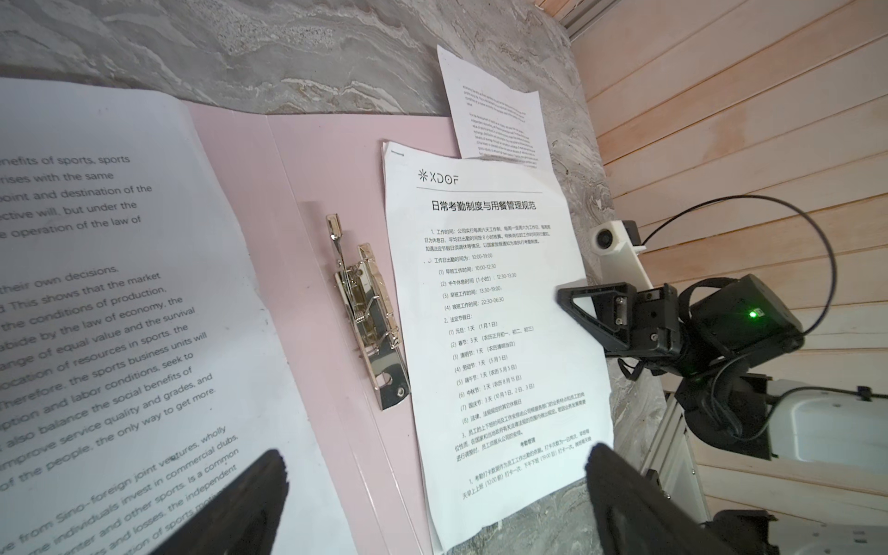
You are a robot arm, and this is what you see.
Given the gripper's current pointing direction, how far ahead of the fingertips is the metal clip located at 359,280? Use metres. 0.137 metres
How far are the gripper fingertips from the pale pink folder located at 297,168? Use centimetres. 19.0 centimetres
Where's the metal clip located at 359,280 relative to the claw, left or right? left
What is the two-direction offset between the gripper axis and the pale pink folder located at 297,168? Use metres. 0.089 metres to the left / 0.060 metres up
